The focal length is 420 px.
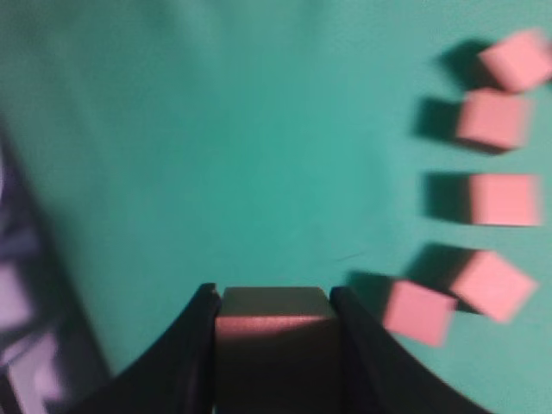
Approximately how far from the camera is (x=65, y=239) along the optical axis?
31.4 cm

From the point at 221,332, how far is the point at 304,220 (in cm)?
19.0

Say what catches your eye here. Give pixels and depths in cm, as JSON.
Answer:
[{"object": "held cube", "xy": [273, 341], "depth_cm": 9.8}]

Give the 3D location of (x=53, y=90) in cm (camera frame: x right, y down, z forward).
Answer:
(-17.4, -7.8, 33.1)

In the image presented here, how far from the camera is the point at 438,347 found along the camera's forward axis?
0.869 feet

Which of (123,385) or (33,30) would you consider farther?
(33,30)

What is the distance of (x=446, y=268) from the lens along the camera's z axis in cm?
26.9

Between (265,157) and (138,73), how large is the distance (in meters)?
0.119

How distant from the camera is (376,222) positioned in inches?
10.94

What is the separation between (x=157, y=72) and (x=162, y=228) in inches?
4.57

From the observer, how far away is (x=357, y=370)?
0.295ft

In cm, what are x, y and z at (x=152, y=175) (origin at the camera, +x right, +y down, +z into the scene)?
(-9.2, -1.2, 30.9)

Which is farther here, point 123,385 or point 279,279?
point 279,279

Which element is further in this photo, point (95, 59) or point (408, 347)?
point (95, 59)

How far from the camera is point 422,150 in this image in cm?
27.9

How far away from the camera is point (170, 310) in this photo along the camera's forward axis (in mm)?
294

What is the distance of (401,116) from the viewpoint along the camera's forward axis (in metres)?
0.283

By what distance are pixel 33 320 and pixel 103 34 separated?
22.0 centimetres
